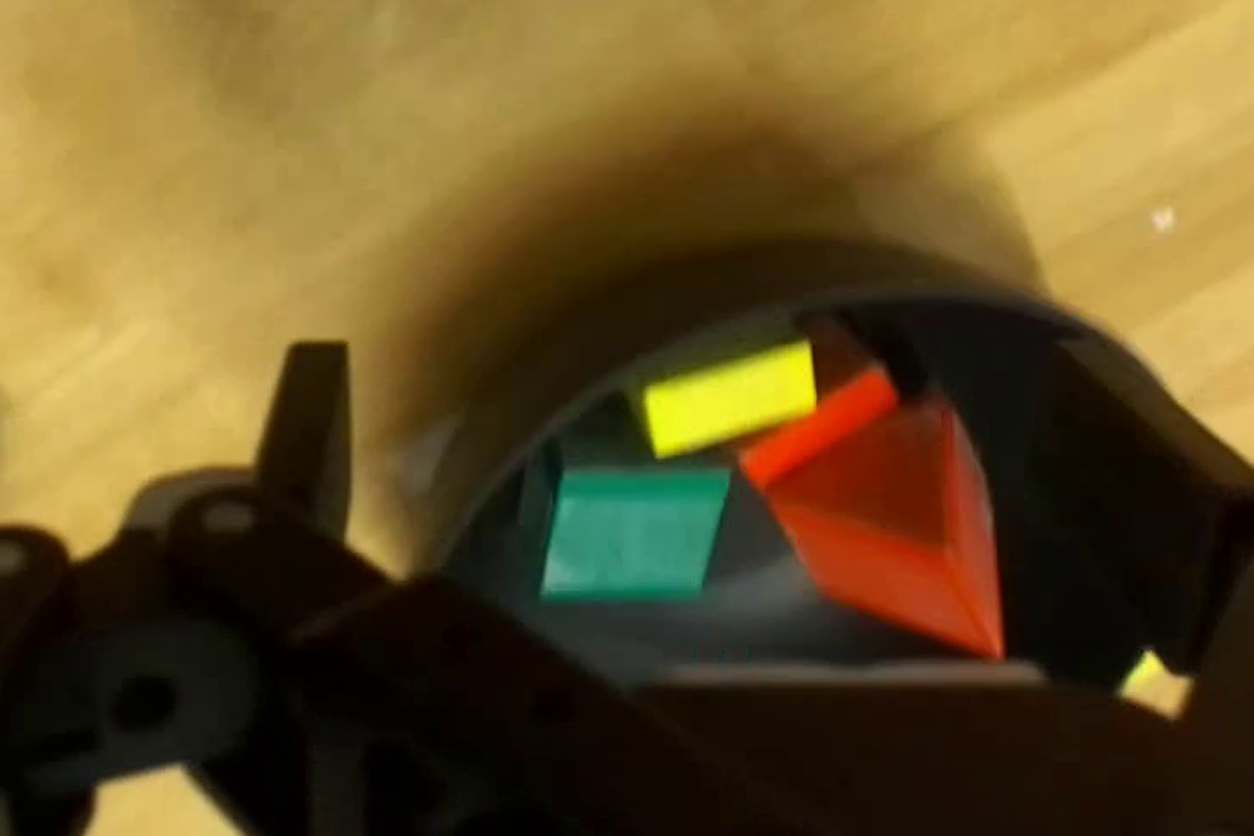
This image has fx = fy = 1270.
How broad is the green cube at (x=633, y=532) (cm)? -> 3.9 centimeters
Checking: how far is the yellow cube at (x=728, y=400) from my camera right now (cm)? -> 26.9 centimeters
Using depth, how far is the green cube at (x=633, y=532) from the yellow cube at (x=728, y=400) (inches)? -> 1.6 inches
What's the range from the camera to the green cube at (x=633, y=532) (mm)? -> 287 millimeters
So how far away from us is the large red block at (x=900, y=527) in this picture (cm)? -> 26.8 centimeters
